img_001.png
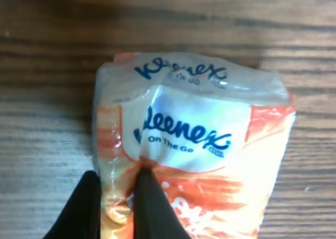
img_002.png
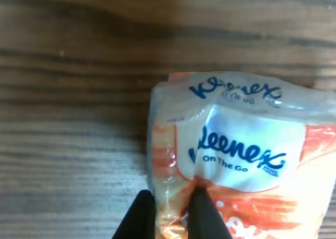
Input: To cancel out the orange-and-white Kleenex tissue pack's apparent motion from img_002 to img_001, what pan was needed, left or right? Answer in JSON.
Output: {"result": "left"}
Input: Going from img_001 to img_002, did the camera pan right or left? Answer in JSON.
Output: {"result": "left"}
